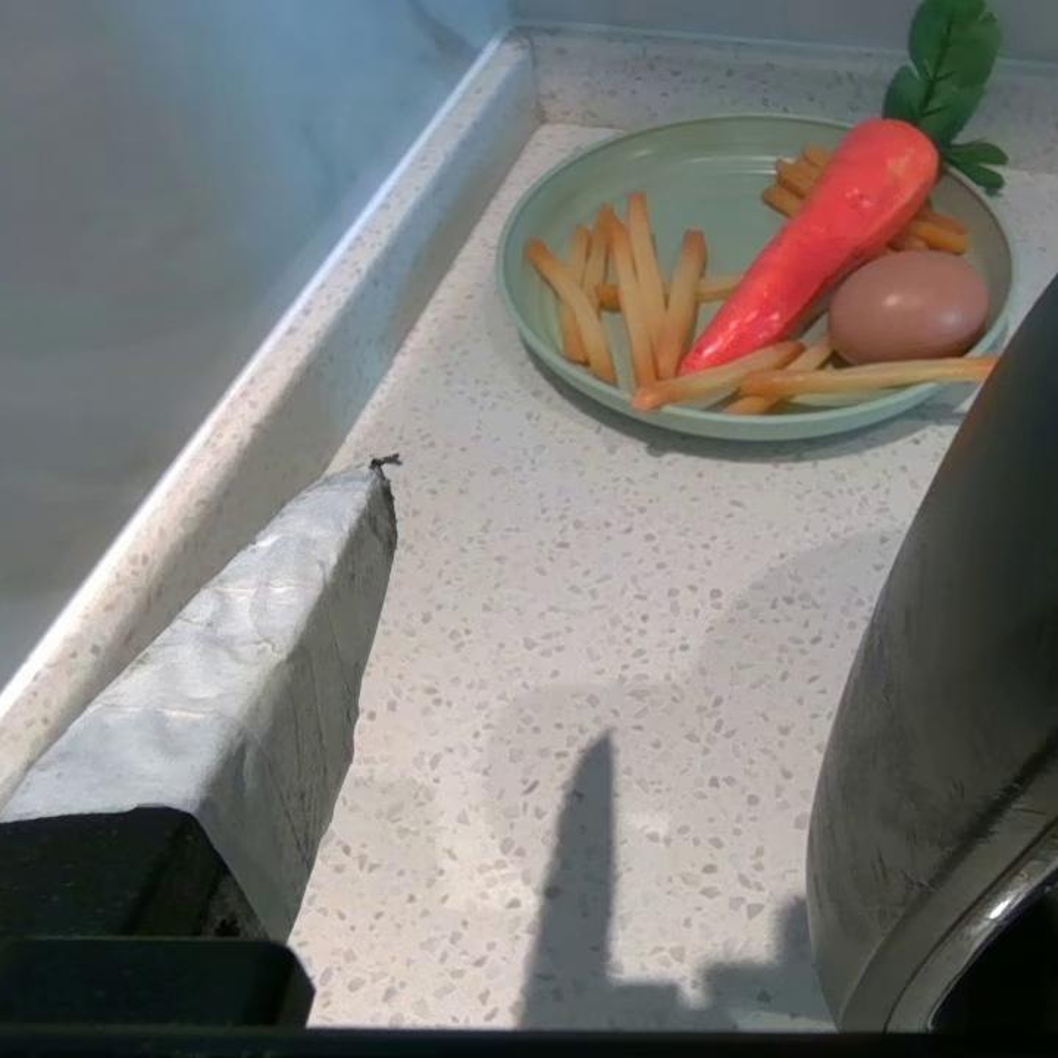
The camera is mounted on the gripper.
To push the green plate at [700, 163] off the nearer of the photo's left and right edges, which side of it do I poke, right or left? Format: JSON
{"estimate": "left"}
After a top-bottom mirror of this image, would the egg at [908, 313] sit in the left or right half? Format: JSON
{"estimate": "right"}
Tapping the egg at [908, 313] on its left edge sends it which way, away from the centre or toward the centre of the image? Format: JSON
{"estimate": "away from the centre"}
